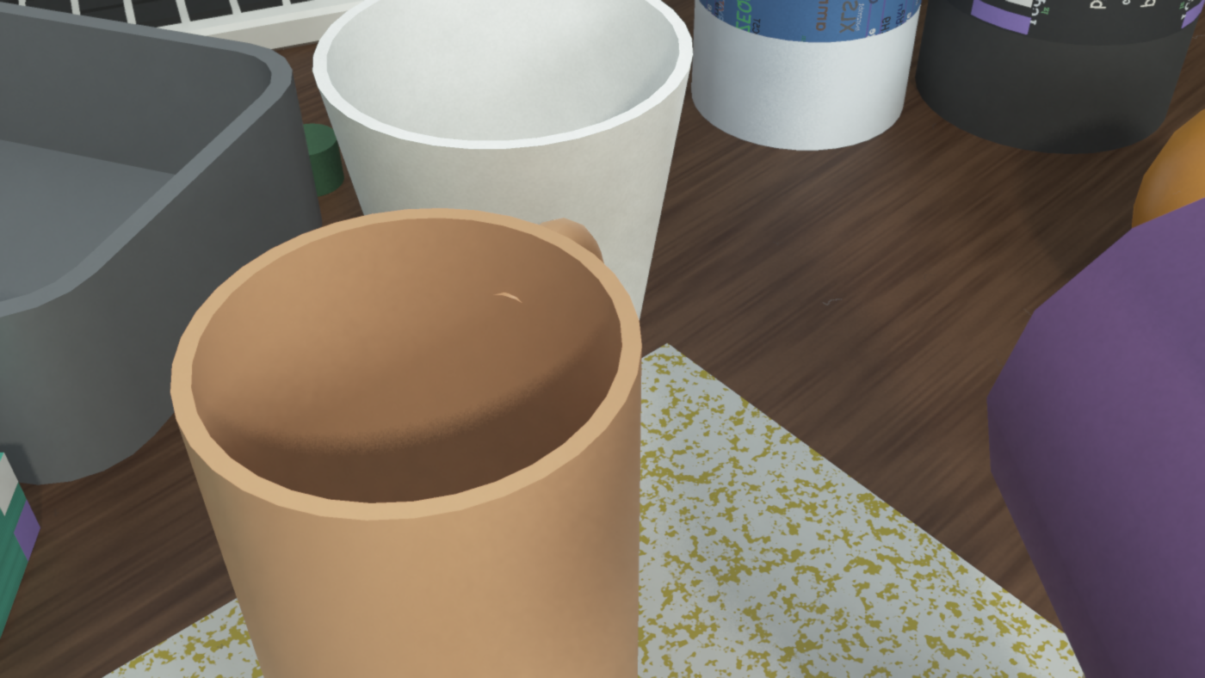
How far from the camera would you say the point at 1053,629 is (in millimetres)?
268

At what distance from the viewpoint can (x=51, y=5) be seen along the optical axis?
1.529 ft

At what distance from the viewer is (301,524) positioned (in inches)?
6.56

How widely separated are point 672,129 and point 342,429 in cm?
10.2

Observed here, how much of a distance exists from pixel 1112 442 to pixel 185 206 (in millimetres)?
247

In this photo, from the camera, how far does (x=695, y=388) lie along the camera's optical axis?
12.87 inches

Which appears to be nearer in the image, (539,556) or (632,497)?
(539,556)

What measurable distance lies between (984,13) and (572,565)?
0.926 ft

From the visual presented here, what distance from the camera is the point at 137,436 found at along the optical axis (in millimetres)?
311

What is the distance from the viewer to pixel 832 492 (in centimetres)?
29.9

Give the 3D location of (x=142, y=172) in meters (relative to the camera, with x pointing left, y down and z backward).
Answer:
(0.152, -0.055, -0.404)

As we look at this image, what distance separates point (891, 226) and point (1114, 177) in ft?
0.27

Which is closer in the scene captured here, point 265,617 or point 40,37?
point 265,617

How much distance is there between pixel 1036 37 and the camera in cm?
38.8

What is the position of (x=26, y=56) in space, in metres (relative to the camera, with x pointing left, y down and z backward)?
(0.184, -0.090, -0.391)

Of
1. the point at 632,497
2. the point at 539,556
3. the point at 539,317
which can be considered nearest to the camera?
the point at 539,556

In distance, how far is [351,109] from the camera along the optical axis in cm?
26.2

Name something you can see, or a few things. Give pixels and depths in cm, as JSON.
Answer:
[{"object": "mug", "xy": [418, 412], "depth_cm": 24.6}]
